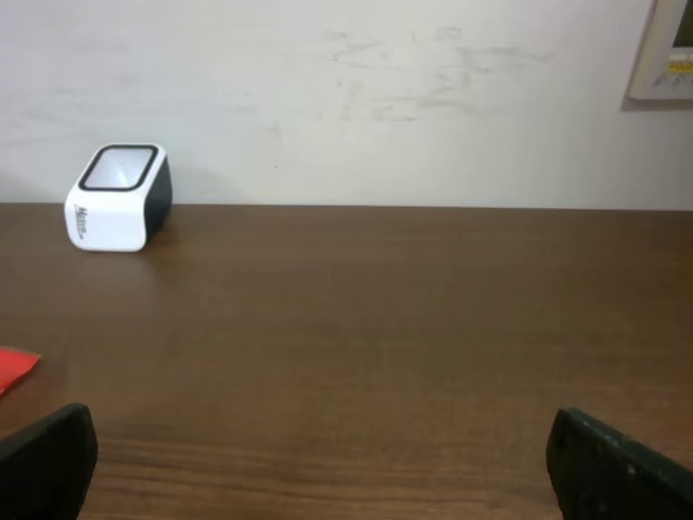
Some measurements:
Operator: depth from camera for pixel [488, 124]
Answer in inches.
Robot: Approx. 23.2 inches.
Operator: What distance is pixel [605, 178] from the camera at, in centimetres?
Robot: Approx. 62.3 centimetres.
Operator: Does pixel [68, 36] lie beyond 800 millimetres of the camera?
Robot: No.
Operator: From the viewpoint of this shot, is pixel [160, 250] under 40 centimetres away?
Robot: No.
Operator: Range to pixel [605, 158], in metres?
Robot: Approx. 0.610 metres.
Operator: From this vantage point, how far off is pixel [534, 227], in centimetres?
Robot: Approx. 58.6 centimetres.
